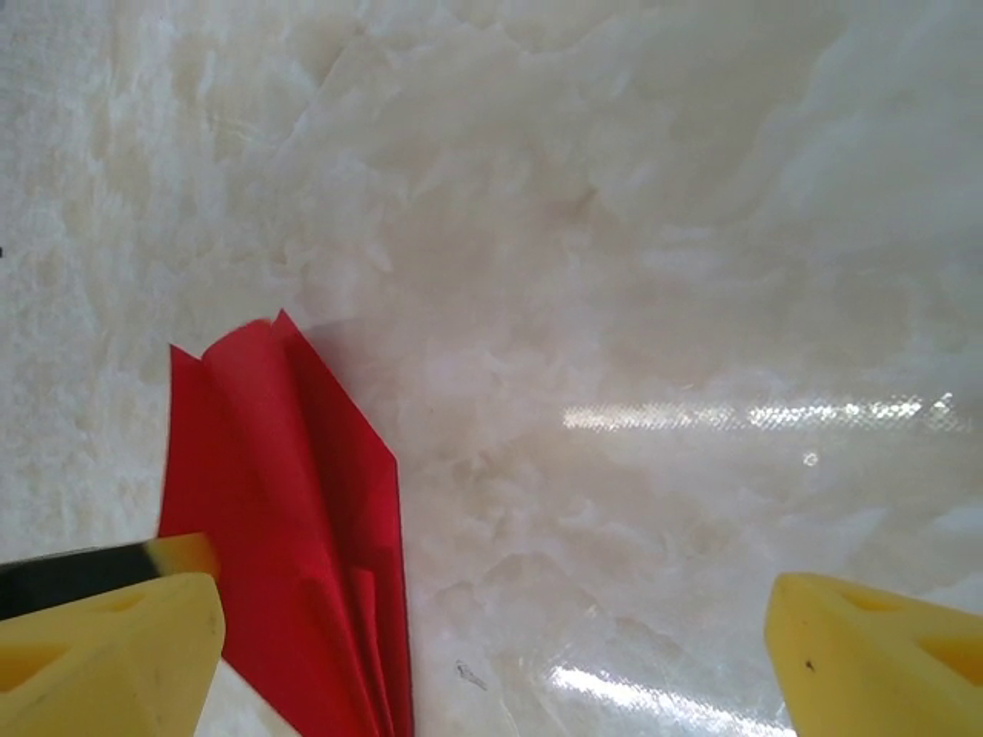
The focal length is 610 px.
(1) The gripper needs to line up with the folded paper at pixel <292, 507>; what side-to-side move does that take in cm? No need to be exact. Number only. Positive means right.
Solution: -7
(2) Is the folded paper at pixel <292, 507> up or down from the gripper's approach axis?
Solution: down
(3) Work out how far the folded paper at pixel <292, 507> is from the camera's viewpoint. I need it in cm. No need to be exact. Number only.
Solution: 23
